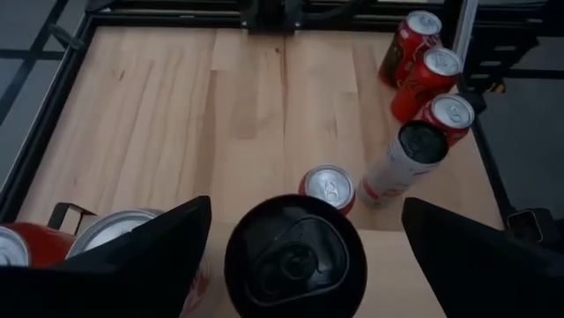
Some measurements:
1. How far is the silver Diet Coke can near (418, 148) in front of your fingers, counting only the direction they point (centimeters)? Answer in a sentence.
Ignoring sideways offset, the silver Diet Coke can near (418, 148) is ahead of the fingertips along the gripper's axis by 19.5 cm.
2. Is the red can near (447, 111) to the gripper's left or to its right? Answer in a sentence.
Relative to the gripper, the red can near (447, 111) is on the right.
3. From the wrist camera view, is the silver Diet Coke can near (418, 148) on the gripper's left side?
no
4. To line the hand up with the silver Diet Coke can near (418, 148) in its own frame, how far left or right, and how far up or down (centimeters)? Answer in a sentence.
Aligning the claw with the silver Diet Coke can near (418, 148) in the gripper's frame takes 13.3 cm right and 3.6 cm down.
